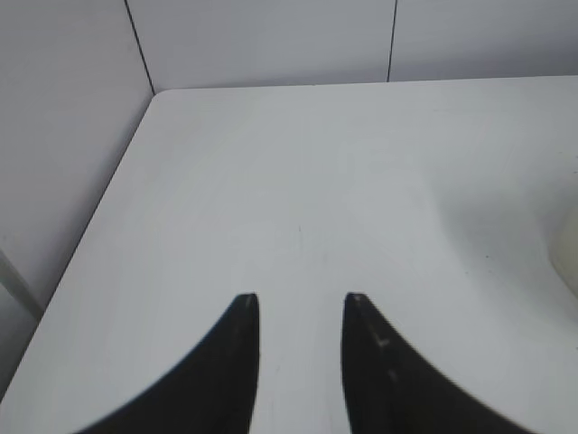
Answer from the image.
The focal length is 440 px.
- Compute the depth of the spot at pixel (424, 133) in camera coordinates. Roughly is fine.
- around 59 centimeters
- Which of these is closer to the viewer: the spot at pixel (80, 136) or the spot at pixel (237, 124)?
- the spot at pixel (80, 136)
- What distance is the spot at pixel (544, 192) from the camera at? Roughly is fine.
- around 51 centimeters
